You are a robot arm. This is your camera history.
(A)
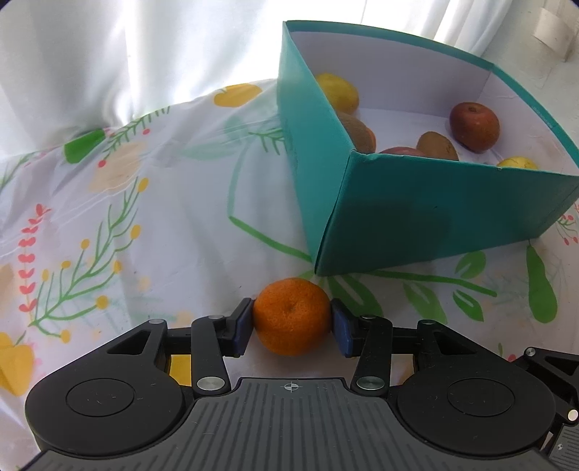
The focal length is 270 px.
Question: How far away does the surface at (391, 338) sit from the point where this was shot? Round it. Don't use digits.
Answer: Four inches.

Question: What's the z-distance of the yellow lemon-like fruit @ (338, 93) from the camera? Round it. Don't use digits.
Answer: Nine inches.

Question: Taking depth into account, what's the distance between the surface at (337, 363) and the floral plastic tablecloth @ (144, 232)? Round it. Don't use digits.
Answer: Seven inches.

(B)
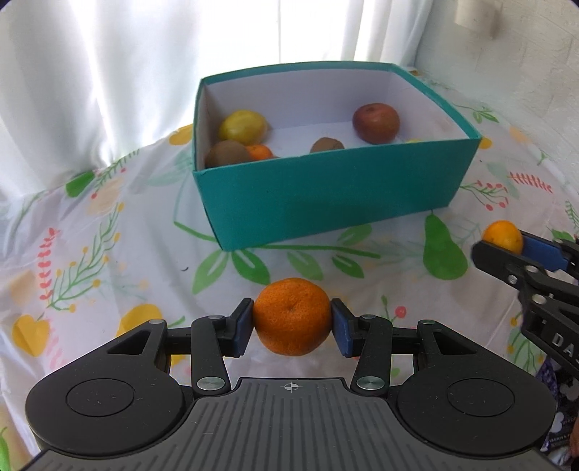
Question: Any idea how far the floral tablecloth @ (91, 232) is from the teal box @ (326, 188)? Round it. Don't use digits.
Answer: Twelve inches.

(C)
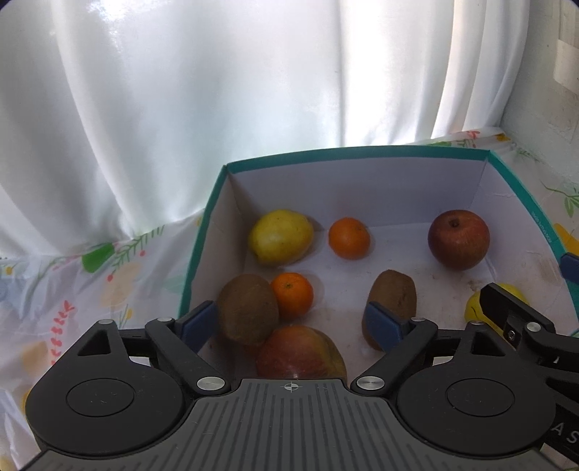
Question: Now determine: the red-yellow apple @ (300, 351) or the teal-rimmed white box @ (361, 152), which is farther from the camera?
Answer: The teal-rimmed white box.

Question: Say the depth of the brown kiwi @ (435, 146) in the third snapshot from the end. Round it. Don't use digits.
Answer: Eight inches.

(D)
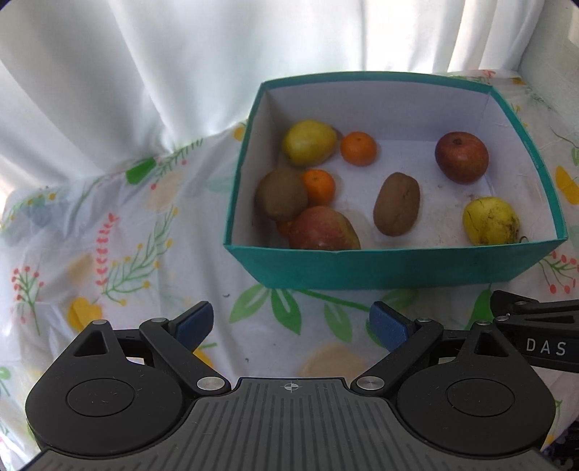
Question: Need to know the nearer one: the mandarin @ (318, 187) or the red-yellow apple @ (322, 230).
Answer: The red-yellow apple.

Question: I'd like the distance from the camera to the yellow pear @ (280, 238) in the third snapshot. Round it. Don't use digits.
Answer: Ten inches.

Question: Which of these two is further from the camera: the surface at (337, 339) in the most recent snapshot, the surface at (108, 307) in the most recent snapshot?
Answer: The surface at (108, 307) in the most recent snapshot.

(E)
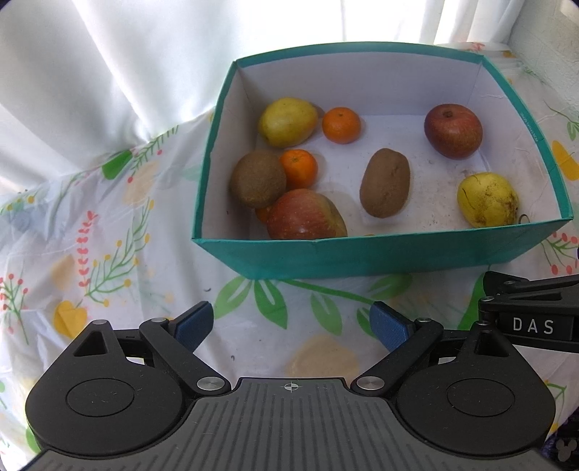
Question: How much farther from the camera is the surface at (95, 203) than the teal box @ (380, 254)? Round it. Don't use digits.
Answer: Seven inches.

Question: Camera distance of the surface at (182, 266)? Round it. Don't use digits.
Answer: Eleven inches.

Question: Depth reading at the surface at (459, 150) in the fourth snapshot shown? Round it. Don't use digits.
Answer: Ten inches.

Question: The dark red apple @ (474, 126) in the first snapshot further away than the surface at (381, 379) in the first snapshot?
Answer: Yes.

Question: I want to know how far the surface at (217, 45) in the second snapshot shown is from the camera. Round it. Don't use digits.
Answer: Thirteen inches.

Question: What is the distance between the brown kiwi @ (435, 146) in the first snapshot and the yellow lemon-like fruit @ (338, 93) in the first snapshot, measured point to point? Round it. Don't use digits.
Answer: Four inches.

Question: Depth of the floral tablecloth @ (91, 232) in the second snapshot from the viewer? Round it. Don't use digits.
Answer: Eleven inches.

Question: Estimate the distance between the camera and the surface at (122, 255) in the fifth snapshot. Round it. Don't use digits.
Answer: Twelve inches.

